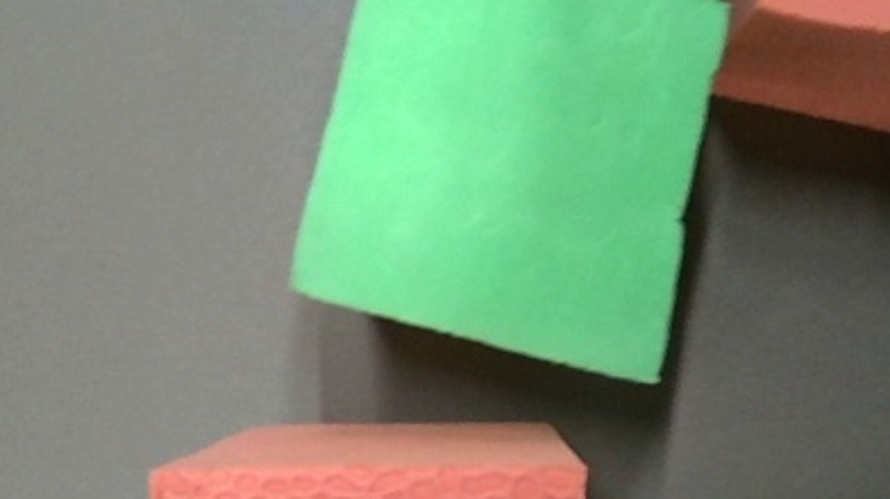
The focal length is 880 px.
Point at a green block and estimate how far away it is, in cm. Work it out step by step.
Pixel: (507, 166)
Opposite edges: (333, 113), (687, 192)
Apparent size = sqrt((687 - 333)**2 + (192 - 113)**2) = 363 px
Actual size ~ 5.6 cm
Distance from the camera = focal length * actual size / apparent size = 880 * 5.6 / 363 = 13.6 cm
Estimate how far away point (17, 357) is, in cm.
20.9
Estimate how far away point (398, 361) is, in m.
0.198
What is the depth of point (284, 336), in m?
0.201
